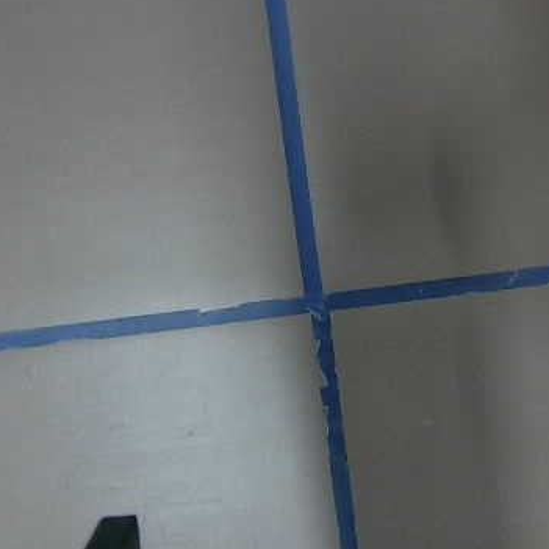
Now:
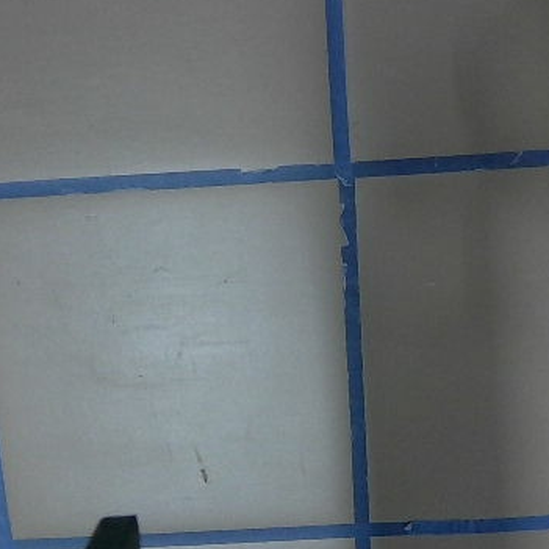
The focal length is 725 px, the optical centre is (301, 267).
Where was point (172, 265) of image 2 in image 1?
[129, 420]
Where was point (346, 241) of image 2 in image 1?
[325, 382]
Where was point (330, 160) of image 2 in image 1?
[300, 293]
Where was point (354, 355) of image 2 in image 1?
[343, 507]
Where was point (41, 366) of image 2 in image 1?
out of view
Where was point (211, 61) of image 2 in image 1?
[157, 193]
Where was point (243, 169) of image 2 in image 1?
[201, 310]
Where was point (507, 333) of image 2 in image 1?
[515, 472]
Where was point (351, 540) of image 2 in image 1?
out of view
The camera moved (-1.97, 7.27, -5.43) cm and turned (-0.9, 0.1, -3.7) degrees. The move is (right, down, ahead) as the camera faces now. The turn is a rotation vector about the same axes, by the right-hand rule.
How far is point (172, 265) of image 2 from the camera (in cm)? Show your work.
In image 1: (129, 420)
Lens distortion: small
With the camera's turn undone = (129, 420) rotated by (0.9, -0.1, 3.7) degrees = (119, 397)
Shift in y = 397 - 265 = 132 px
Pixels from centre = 397 - 267 = 130 px
Depth = (focal length * move down - pixels from centre * move ahead) / shift = (725 * 7.27 - 130 * (-5.43)) / 132 = (5270.75 - (-705.9)) / 132 = 5976.65 / 132 = 45.3 cm
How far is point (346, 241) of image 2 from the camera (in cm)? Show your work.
In image 1: (325, 382)
Lens distortion: small
With the camera's turn undone = (325, 382) rotated by (0.9, -0.1, 3.7) degrees = (317, 372)
Shift in y = 372 - 241 = 131 px
Pixels from centre = 372 - 267 = 105 px
Depth = (focal length * move down - pixels from centre * move ahead) / shift = (725 * 7.27 - 105 * (-5.43)) / 131 = (5270.75 - (-570.15)) / 131 = 5840.9 / 131 = 44.6 cm
